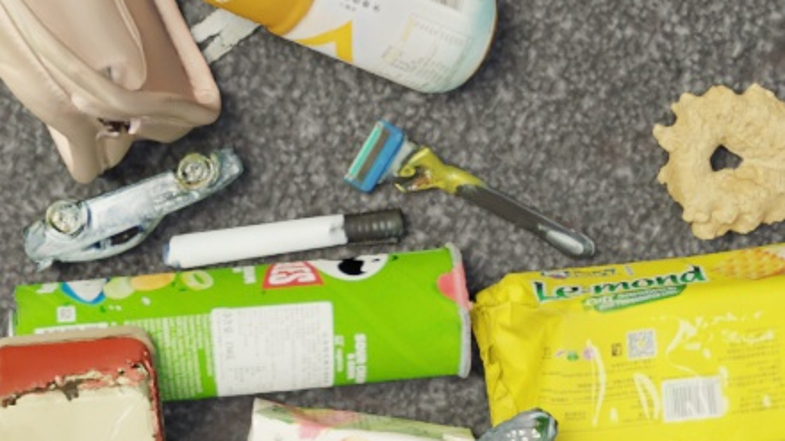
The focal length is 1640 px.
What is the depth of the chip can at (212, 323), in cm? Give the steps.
Edges: (13, 332), (470, 294)
Real size across the view ≈ 24.1 cm
Apparent size = √((470 - 13)² + (332 - 294)²) = 459 px
Depth = focal length × real size / apparent size = 1640 × 24.1 / 459 = 86.1 cm
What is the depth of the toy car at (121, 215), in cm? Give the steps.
Edges: (23, 249), (245, 169)
Real size across the view ≈ 12.2 cm
Apparent size = √((245 - 23)² + (249 - 169)²) = 236 px
Depth = focal length × real size / apparent size = 1640 × 12.2 / 236 = 84.8 cm
